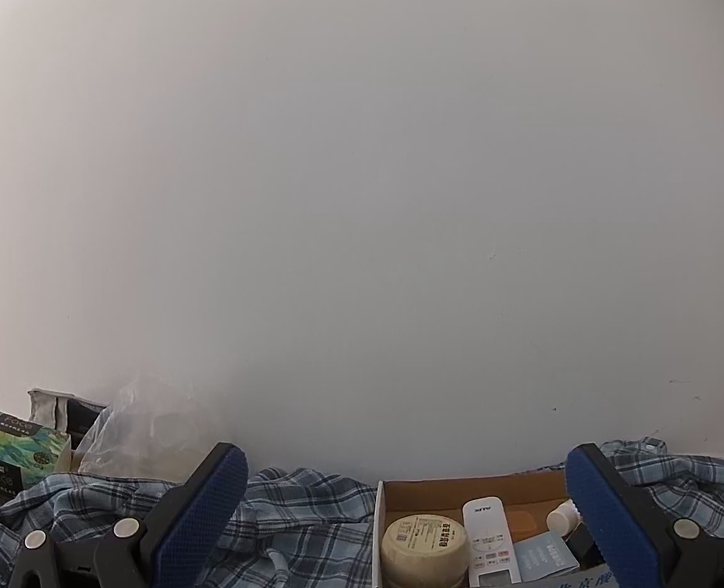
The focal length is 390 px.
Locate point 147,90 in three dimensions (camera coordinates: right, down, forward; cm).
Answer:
(-34.1, -32.3, 47.1)

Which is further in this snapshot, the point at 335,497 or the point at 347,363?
the point at 347,363

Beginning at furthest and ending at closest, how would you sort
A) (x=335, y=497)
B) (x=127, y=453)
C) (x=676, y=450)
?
(x=676, y=450) → (x=335, y=497) → (x=127, y=453)

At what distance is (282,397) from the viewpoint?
45.8 centimetres

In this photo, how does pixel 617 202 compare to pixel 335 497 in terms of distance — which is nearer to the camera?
pixel 335 497

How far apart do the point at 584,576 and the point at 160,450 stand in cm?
41.4

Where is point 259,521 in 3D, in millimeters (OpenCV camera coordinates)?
(-102, 208, 304)

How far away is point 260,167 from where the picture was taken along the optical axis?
470 mm

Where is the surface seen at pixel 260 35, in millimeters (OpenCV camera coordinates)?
(-164, -395, 476)

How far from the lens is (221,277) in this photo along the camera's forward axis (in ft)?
1.524

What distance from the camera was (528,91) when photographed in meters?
0.477

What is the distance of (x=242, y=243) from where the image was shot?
46.7cm

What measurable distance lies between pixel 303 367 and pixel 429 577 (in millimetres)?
291

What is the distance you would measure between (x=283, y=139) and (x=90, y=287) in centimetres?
34.5

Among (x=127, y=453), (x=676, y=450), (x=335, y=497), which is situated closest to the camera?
(x=127, y=453)

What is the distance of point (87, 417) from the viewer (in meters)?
0.384

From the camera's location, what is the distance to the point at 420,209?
47.1 cm

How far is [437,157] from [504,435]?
378 mm

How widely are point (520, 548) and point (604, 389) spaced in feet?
1.031

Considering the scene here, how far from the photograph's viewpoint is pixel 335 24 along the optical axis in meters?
0.477

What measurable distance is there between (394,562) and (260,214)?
40.9 cm

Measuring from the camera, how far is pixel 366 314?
465mm

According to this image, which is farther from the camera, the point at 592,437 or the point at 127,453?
the point at 592,437
